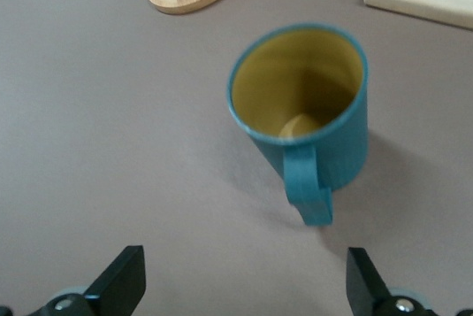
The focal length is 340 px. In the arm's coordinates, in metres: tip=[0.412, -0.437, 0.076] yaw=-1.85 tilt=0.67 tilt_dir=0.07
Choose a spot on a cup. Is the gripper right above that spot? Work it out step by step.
Cup: at (303, 120)
Where the gripper would land: (286, 288)
Gap right in the image: about 0.023 m
Gap up in the image: about 0.127 m
Image right, in the arm's axes = (cos(yaw), sin(yaw)) = (cos(-1.85), sin(-1.85)) = (-0.276, -0.961)
Image up, in the arm's axes = (-sin(yaw), cos(yaw)) = (0.961, -0.276)
Move = gap right * image right + gap up * image up = 0.023 * (-0.276, -0.961) + 0.127 * (0.961, -0.276) = (0.116, -0.057) m
Target = tip + move = (0.412, -0.437) + (0.116, -0.057) = (0.528, -0.494) m
Distance to move = sqrt(0.116^2 + (-0.057)^2) = 0.129 m
Lined up (within 0.02 m)? 0.129 >= 0.02, so no
